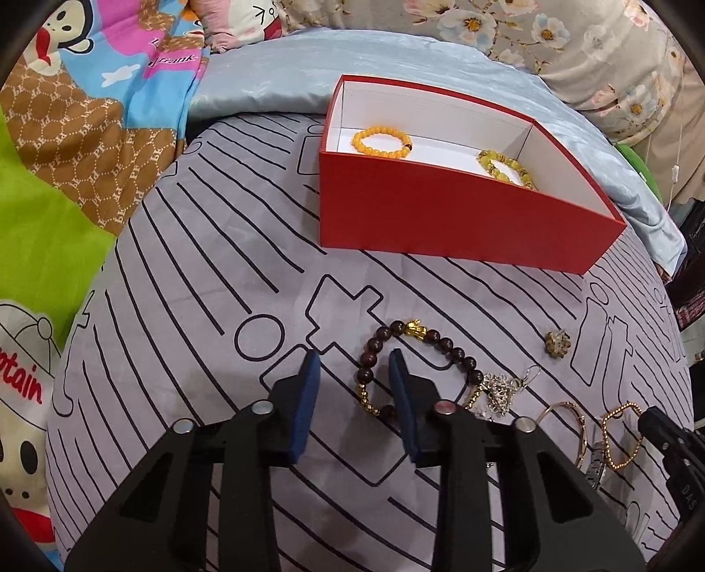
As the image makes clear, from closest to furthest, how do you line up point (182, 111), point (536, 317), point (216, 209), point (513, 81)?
point (536, 317) < point (216, 209) < point (182, 111) < point (513, 81)

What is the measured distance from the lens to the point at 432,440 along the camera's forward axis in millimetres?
66

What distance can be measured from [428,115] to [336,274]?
21.6 cm

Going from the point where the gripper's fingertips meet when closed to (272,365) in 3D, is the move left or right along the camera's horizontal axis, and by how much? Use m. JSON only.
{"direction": "left", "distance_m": 0.038}

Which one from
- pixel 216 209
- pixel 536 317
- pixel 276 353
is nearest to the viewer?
pixel 276 353

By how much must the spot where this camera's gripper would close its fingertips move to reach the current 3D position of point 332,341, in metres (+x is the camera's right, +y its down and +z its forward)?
(-0.010, -0.007, 0.002)

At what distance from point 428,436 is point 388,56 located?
0.652 m

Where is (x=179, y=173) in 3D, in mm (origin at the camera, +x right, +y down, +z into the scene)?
(-164, -107, 203)

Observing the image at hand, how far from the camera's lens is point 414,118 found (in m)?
0.245

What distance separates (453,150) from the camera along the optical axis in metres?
0.254

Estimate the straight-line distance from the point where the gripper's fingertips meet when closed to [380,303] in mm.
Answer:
34

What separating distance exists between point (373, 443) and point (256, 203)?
6.67 inches

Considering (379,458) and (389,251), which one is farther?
(389,251)

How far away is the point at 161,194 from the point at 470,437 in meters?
0.263

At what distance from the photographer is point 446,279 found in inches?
6.22

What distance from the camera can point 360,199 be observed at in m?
0.131

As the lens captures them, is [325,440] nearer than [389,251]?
Yes

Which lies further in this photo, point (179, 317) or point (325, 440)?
point (179, 317)

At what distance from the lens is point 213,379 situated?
0.114 m

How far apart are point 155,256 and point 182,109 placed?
9.03 inches

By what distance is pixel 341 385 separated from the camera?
12.1cm

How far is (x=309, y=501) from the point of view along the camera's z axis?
0.295ft

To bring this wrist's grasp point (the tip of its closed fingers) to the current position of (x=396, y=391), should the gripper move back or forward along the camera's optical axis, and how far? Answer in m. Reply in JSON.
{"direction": "back", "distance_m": 0.030}

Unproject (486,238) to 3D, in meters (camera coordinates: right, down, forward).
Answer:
(0.082, -0.029, 0.150)

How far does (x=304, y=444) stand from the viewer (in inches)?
2.82

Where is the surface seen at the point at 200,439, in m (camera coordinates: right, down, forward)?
(-0.046, 0.046, 0.062)

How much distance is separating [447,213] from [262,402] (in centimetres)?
12.5
